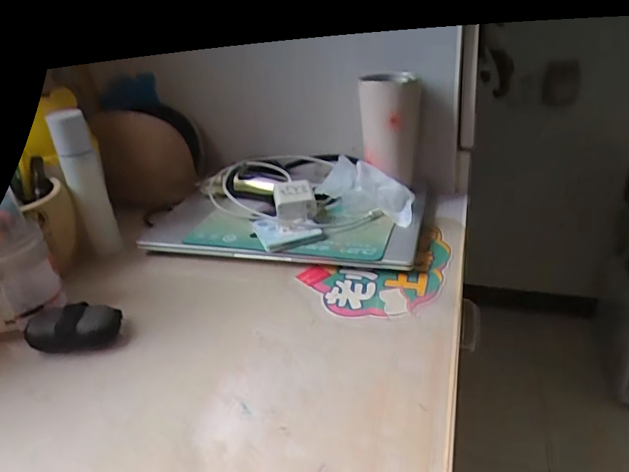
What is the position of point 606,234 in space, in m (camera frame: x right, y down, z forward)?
(1.005, -0.006, 1.647)

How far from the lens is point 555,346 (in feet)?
4.683

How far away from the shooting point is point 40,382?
42.6cm

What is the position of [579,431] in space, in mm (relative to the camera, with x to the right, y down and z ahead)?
(729, 539, 1315)

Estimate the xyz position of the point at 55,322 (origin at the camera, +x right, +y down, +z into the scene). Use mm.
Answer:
(-244, 82, 451)

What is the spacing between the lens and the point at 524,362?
4.667 ft

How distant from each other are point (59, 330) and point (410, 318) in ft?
1.090

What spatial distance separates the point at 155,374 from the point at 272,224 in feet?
0.707

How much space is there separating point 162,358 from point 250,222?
0.687 feet

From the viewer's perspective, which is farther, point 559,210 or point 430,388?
point 559,210

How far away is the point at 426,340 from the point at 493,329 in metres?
1.104

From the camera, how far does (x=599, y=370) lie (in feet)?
4.535

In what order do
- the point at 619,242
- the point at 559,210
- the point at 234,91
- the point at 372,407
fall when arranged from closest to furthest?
the point at 372,407, the point at 234,91, the point at 559,210, the point at 619,242

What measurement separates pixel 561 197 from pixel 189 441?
136.3cm

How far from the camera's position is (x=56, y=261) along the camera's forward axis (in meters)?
0.547

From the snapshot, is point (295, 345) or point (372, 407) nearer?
point (372, 407)

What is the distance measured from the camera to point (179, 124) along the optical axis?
721mm

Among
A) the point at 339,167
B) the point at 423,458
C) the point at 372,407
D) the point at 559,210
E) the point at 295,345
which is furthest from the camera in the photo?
the point at 559,210

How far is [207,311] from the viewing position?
1.641 ft

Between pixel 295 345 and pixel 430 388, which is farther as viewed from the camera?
pixel 295 345

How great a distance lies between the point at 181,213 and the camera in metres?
0.663

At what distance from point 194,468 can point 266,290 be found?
0.211m

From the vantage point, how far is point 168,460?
0.352 m
